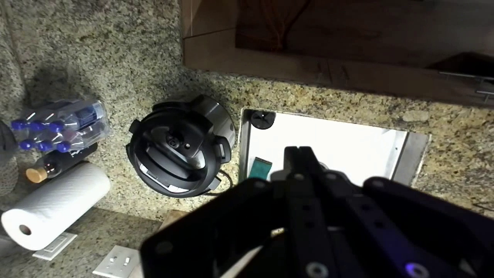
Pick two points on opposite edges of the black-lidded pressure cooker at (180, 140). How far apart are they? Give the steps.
Physical size: about 23.7 cm
Opposite edges: (173, 101), (191, 196)
Size in pixels = sqrt((191 - 173)^2 + (196 - 101)^2) = 97 px
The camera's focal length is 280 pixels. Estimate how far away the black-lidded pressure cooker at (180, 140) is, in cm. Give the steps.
Depth = focal length * physical size / size in pixels = 280 * 23.7 / 97 = 68.4 cm
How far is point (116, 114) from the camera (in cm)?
94.9
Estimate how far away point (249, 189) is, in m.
0.117
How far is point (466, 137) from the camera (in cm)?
71.7
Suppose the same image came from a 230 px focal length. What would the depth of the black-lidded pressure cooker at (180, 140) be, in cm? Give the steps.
Depth = focal length * physical size / size in pixels = 230 * 23.7 / 97 = 56.2 cm
